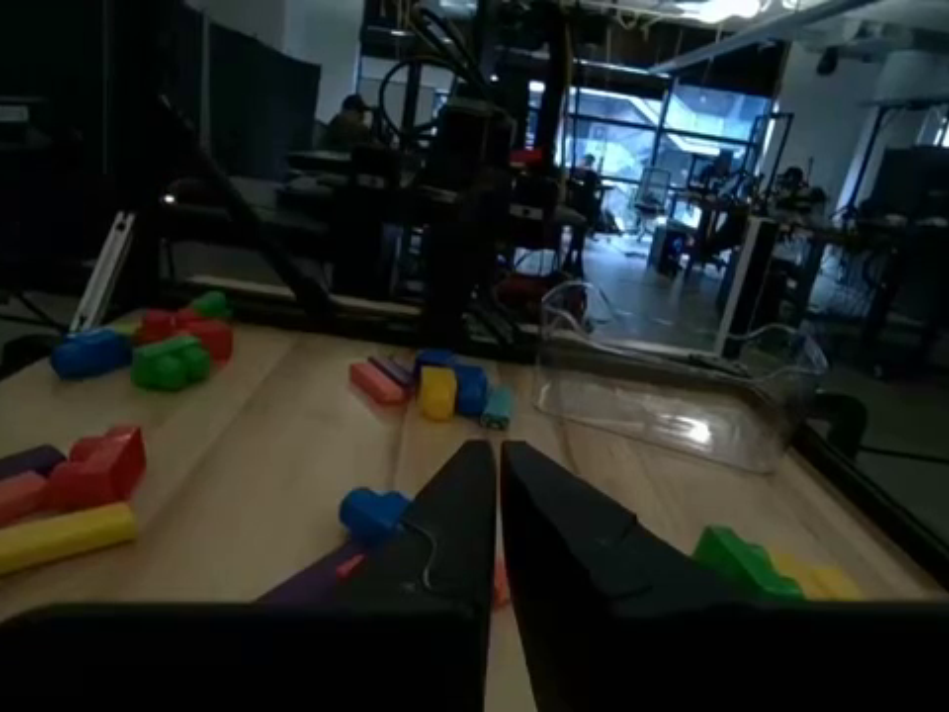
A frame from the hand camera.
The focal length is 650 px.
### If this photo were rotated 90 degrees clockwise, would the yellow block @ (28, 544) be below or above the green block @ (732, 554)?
above

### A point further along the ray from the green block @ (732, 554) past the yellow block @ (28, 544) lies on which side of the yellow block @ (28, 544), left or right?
left

